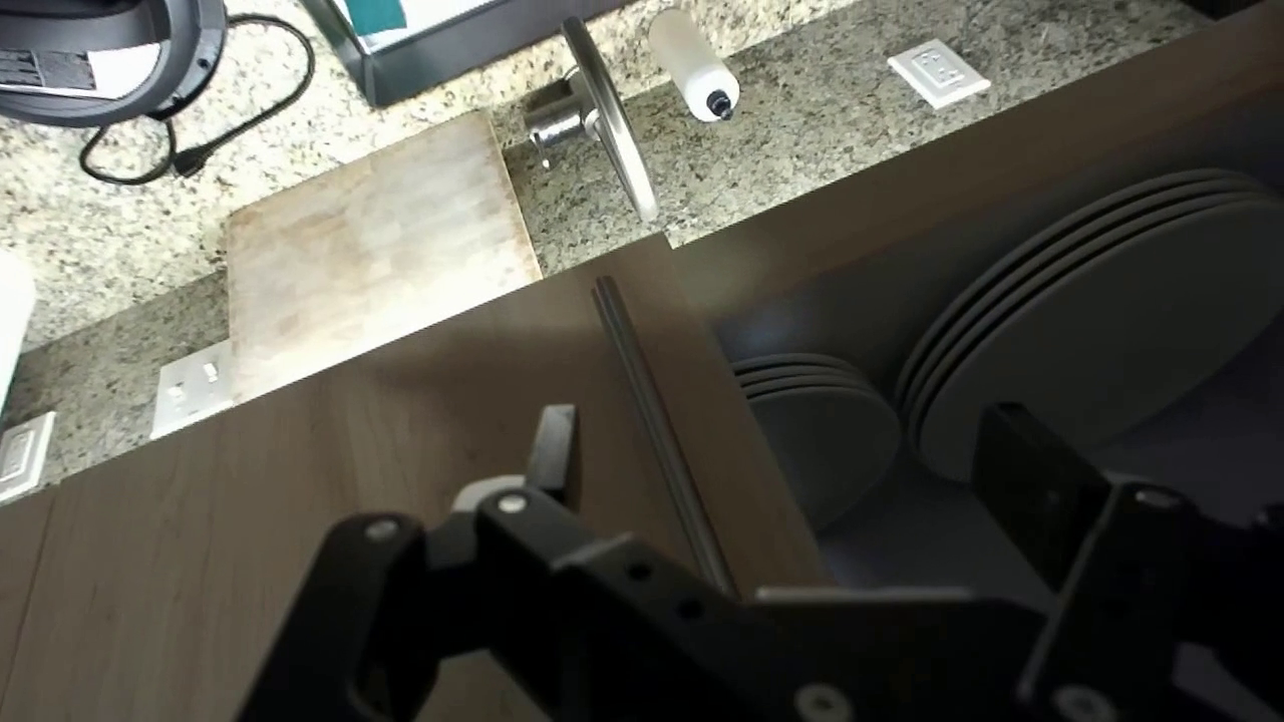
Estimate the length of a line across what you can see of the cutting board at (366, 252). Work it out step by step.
Real size ≈ 37.6 cm
Endpoints: (229, 310), (513, 192)
Size in pixels = √((513 − 229)² + (310 − 192)²) = 308 px
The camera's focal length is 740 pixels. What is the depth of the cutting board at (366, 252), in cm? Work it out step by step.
Distance from the camera = focal length × real size ÷ size in pixels = 740 × 37.6 ÷ 308 = 90.3 cm
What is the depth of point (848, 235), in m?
0.431
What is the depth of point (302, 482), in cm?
40.6
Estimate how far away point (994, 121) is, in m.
0.452
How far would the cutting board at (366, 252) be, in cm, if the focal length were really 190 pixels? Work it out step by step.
Distance from the camera = focal length × real size ÷ size in pixels = 190 × 37.6 ÷ 308 = 23.2 cm
